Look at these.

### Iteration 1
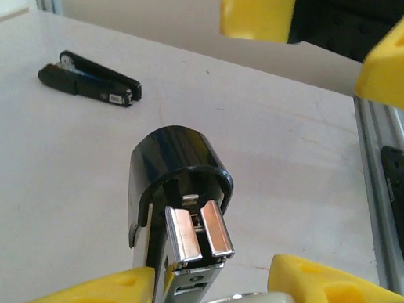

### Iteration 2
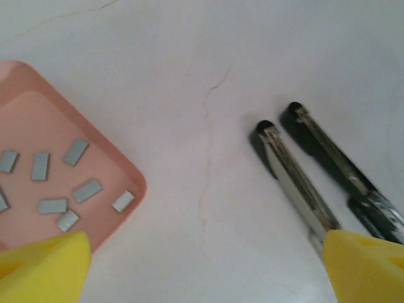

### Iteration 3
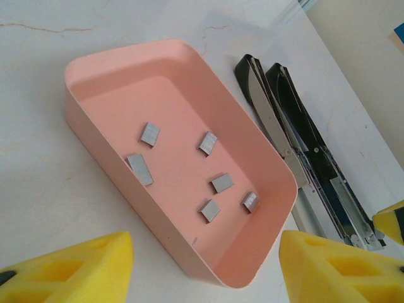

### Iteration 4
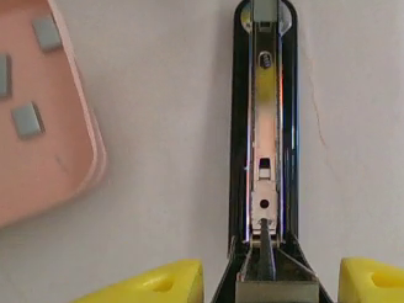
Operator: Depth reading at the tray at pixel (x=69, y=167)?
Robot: Approx. 0.278 m.
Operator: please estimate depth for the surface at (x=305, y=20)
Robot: Approx. 0.274 m.
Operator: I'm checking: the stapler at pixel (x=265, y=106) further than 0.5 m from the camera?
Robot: No.
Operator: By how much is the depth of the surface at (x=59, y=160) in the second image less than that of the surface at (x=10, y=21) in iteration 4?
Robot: 0.046 m.
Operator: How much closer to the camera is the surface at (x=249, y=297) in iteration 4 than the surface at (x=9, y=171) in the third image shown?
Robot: 0.070 m.
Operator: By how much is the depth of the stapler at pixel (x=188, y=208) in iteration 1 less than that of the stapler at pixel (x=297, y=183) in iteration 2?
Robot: 0.186 m.
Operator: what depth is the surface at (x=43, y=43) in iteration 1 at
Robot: Approx. 0.576 m.
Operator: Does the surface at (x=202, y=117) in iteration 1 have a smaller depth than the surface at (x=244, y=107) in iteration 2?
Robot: No.
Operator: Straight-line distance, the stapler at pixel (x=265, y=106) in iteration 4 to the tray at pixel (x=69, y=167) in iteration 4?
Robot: Approx. 0.118 m.
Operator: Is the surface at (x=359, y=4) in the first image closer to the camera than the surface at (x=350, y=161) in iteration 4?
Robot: Yes.
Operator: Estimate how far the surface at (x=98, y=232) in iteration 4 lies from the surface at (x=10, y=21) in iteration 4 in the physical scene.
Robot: Approx. 0.132 m.
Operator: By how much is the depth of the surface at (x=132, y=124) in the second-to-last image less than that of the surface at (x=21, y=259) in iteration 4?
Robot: 0.069 m.
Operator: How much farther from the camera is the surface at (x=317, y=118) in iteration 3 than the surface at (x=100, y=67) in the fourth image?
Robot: 0.143 m.
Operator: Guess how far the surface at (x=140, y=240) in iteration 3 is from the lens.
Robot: Approx. 0.171 m.
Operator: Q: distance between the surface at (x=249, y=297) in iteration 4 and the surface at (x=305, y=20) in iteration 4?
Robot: Approx. 0.227 m.
